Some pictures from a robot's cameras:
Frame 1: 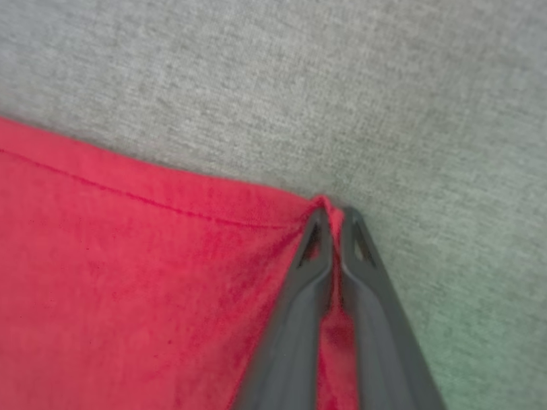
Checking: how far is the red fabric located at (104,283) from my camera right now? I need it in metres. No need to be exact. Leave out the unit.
0.10
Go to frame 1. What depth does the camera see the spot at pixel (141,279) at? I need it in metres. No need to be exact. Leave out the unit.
0.10
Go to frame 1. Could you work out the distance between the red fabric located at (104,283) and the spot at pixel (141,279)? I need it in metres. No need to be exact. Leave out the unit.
0.01
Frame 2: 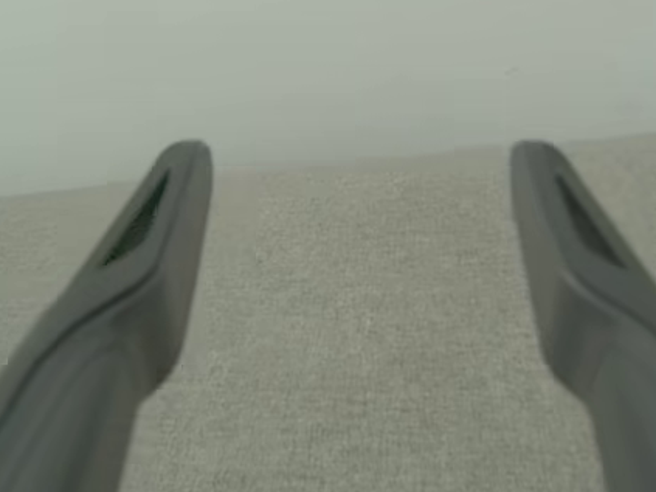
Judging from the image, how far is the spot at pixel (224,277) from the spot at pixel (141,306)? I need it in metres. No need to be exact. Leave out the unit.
0.32
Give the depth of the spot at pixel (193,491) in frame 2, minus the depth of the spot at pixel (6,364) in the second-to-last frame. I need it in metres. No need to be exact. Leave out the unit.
0.17
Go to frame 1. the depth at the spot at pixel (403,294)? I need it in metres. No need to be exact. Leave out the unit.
0.09
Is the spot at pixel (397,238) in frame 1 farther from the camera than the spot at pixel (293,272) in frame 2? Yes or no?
no
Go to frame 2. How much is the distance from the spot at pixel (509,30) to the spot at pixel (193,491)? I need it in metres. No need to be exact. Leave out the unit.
0.46
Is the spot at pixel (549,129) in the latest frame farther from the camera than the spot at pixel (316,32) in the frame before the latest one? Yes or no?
yes
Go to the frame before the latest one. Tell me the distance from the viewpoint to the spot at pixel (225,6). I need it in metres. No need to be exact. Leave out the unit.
0.09
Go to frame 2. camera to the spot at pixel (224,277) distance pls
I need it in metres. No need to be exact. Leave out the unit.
0.40
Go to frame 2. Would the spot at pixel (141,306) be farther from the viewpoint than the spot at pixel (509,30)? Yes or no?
no
